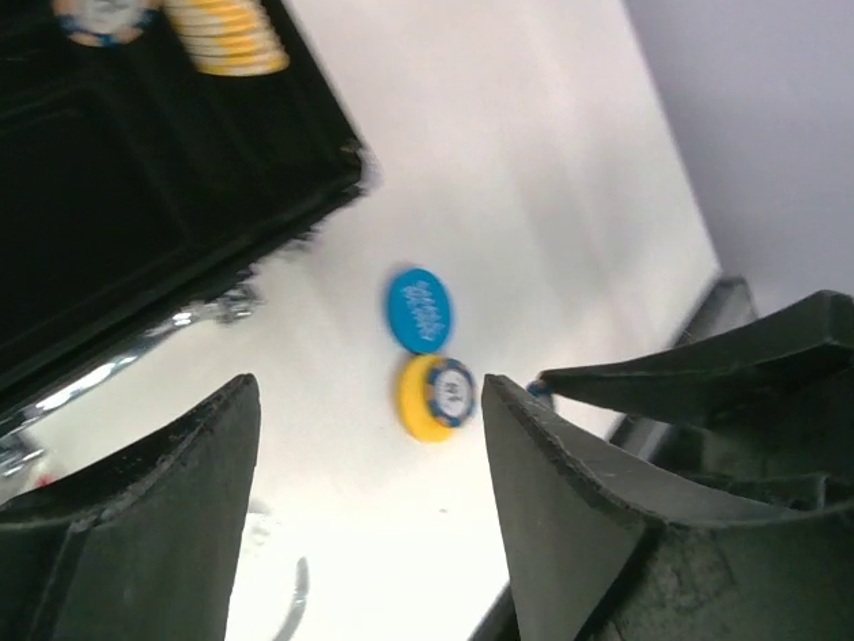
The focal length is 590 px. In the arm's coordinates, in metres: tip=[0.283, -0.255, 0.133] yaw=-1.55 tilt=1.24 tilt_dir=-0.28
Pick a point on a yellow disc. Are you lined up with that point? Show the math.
Yellow disc: pixel (419, 422)
Going straight down, the gripper lands at: (179, 417)
Gap right in the picture ≈ 0.135 m
Gap up in the picture ≈ 0.003 m
Picture right, in the arm's axes = (cos(yaw), sin(yaw)) = (cos(-1.55), sin(-1.55)) = (0.021, -1.000)
Picture up, in the arm's axes = (-sin(yaw), cos(yaw)) = (1.000, 0.021)
Move = gap right · picture right + gap up · picture up = 0.135 · (0.021, -1.000) + 0.003 · (1.000, 0.021) = (0.006, -0.135) m
Target = tip + move = (0.283, -0.255) + (0.006, -0.135) = (0.289, -0.390) m
Length of the move = √(0.006² + (-0.135)²) = 0.135 m
Lined up (within 0.02 m)? 0.135 ≥ 0.02, so no
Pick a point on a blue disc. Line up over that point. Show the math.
Blue disc: pixel (419, 313)
Going straight down, the gripper lands at: (179, 417)
Gap right in the picture ≈ 0.134 m
Gap up in the picture ≈ 0.065 m
Picture right, in the arm's axes = (cos(yaw), sin(yaw)) = (cos(-1.55), sin(-1.55)) = (0.021, -1.000)
Picture up, in the arm's axes = (-sin(yaw), cos(yaw)) = (1.000, 0.021)
Move = gap right · picture right + gap up · picture up = 0.134 · (0.021, -1.000) + 0.065 · (1.000, 0.021) = (0.068, -0.133) m
Target = tip + move = (0.283, -0.255) + (0.068, -0.133) = (0.351, -0.388) m
Length of the move = √(0.068² + (-0.133)²) = 0.149 m
Lined up before the move (within 0.02 m)? 0.149 ≥ 0.02, so no
